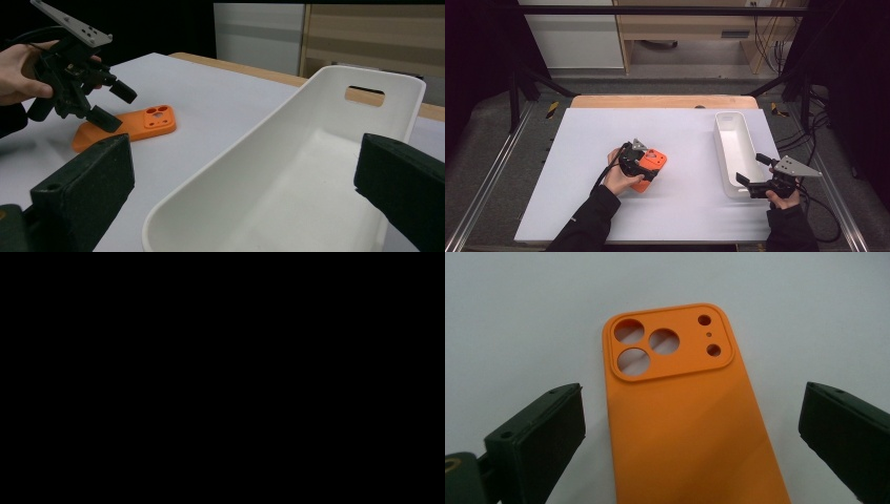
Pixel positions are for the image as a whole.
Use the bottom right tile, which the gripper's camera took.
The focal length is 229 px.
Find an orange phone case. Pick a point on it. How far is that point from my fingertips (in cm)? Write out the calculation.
Where the fingertips would meet: at (687, 393), depth ≈ 11.4 cm
Orange phone case: at (686, 410), depth ≈ 11.4 cm
Ahead = object depth − fingertip depth = 11.4 − 11.4 = 0.0 cm
Right of the fingertips ≈ 0.0 cm
Down from the fingertips ≈ 0.8 cm
Straight-line distance = √(ahead² + right² + down²) = √(0.0² + 0.0² + 0.8²) = 0.8 cm
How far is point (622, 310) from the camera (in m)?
0.149
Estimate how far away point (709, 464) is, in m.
0.104
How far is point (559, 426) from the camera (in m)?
0.074
